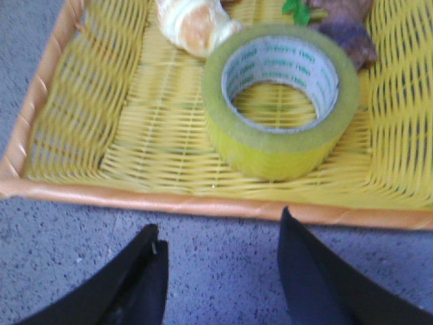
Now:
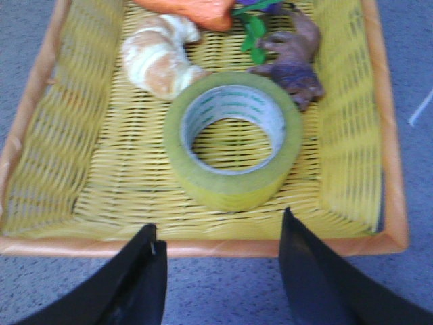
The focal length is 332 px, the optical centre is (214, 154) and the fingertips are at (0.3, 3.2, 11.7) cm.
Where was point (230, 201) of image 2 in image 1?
[271, 167]
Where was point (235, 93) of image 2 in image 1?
[281, 46]
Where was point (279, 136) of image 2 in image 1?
[330, 97]
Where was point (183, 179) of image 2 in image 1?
[223, 135]
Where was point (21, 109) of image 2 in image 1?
[49, 49]
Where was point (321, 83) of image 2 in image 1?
[374, 47]
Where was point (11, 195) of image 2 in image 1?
[35, 139]
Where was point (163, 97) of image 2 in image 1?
[199, 54]
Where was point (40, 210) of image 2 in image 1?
[65, 160]
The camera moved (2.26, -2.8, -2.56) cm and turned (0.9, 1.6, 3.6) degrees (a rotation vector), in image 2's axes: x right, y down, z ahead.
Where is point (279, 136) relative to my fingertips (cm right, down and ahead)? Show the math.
Match in image 1: (330, 97)
Lens distortion: small
Corrected for the turn = (330, 97) rotated by (-0.9, -1.6, -3.6) degrees = (316, 96)
Parallax in y = 96 − 136 = -40 px
Pixels from centre = 96 − 154 = -58 px
Depth = (focal length × move down − pixels from centre × move ahead) / parallax = (332 × (-2.8) − (-58) × (-2.56)) / (-40) = (-929.6 − 148.48) / (-40) = -1078.08 / (-40) = 27.0 cm
Right of the camera = (x − centre x) × depth / focal length = (279 − 214) × 27.0 / 332 = 5.3 cm
Down from the camera = (y − centre y) × depth / focal length = (136 − 154) × 27.0 / 332 = -1.5 cm
From the fingertips = (right, down, depth) − fingertips = (5.3, -1.5, 27.0) − (0.3, 3.2, 11.7) = (5.0, -4.7, 15.3) cm
Between the fingers? no
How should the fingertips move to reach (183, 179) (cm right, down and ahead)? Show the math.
Match in image 1: (223, 135)
Lens distortion: small
Corrected for the turn = (223, 135) rotated by (-0.9, -1.6, -3.6) degrees = (213, 140)
Parallax in y = 140 − 179 = -39 px
Pixels from centre = 140 − 154 = -14 px
Depth = (focal length × move down − pixels from centre × move ahead) / parallax = (332 × (-2.8) − (-14) × (-2.56)) / (-39) = (-929.6 − 35.84) / (-39) = -965.44 / (-39) = 24.8 cm
Right of the camera = (x − centre x) × depth / focal length = (183 − 214) × 24.8 / 332 = -2.3 cm
Down from the camera = (y − centre y) × depth / focal length = (179 − 154) × 24.8 / 332 = 1.9 cm
From the fingertips = (right, down, depth) − fingertips = (-2.3, 1.9, 24.8) − (0.3, 3.2, 11.7) = (-2.6, -1.3, 13.1) cm
Between the fingers? no
